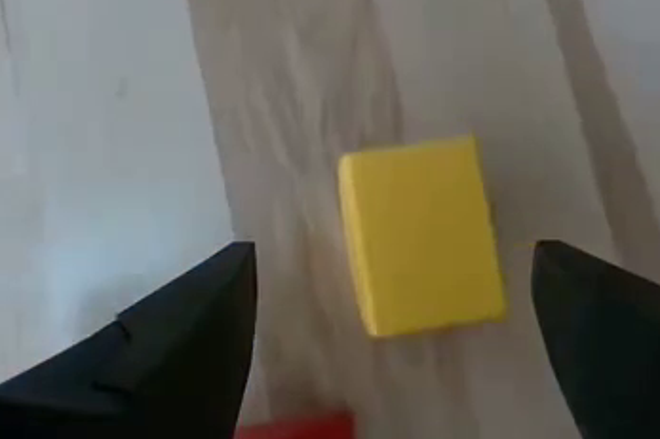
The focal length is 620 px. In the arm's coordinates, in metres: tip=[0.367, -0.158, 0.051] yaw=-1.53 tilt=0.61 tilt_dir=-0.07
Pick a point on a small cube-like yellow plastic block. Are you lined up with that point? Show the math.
Small cube-like yellow plastic block: at (421, 234)
Where the gripper would land if lowered straight down: (379, 280)
Error right in the image ≈ 0.008 m
Error up in the image ≈ 0.010 m
Image right, in the arm's axes = (cos(yaw), sin(yaw)) = (cos(-1.53), sin(-1.53)) = (0.041, -0.999)
Image up, in the arm's axes = (-sin(yaw), cos(yaw)) = (0.999, 0.041)
Move = error right · image right + error up · image up = 0.008 · (0.041, -0.999) + 0.010 · (0.999, 0.041) = (0.010, -0.008) m
Target = tip + move = (0.367, -0.158) + (0.010, -0.008) = (0.377, -0.166) m
Length of the move = √(0.010² + (-0.008)²) = 0.013 m
Lined up (within 0.02 m)? 0.013 < 0.02, so yes
